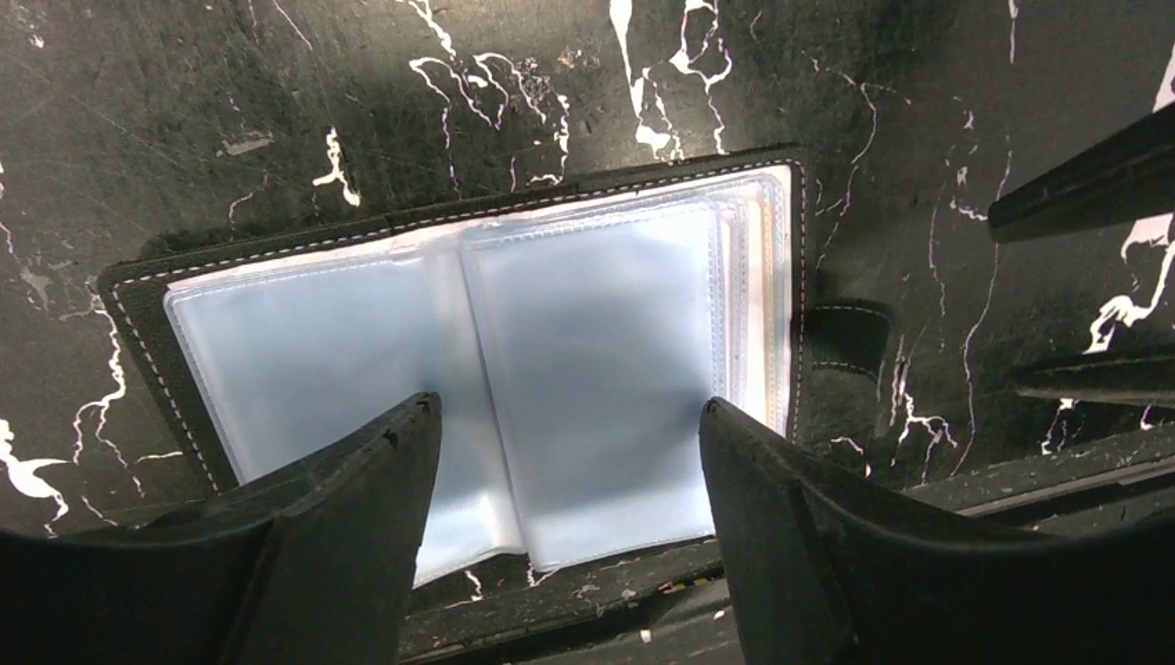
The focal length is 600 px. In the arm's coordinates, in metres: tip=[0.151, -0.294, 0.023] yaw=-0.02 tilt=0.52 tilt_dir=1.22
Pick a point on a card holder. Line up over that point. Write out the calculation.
Card holder: at (485, 347)
Going straight down, the gripper lands at: (567, 409)
Error right in the picture ≈ -0.019 m
Error up in the picture ≈ 0.019 m
Picture right, in the arm's axes = (cos(yaw), sin(yaw)) = (cos(-0.02), sin(-0.02)) = (1.000, -0.020)
Picture up, in the arm's axes = (-sin(yaw), cos(yaw)) = (0.020, 1.000)
Move = error right × picture right + error up × picture up = -0.019 × (1.000, -0.020) + 0.019 × (0.020, 1.000) = (-0.019, 0.019) m
New position = tip + move = (0.151, -0.294) + (-0.019, 0.019) = (0.132, -0.275) m
Distance to move = √((-0.019)² + 0.019²) = 0.027 m
Lined up before moving (within 0.02 m)? 0.027 ≥ 0.02, so no
